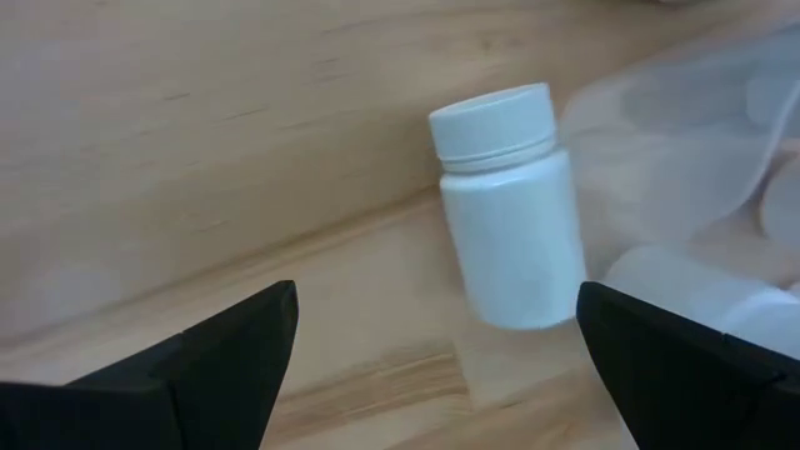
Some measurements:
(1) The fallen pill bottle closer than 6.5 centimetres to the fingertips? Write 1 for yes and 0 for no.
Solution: 1
